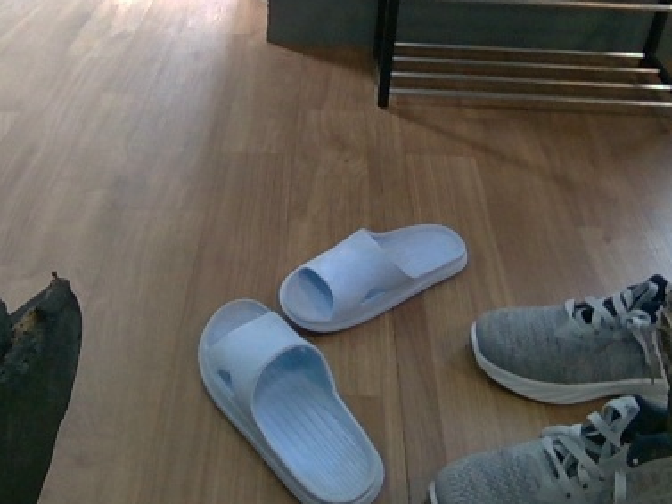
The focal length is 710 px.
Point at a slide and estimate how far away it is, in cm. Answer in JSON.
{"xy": [291, 403], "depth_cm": 64.6}
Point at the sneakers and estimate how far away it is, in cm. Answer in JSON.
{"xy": [567, 342], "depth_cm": 68.1}
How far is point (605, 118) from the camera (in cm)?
114.0
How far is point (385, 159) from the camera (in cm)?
103.1
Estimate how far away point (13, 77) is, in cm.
123.1
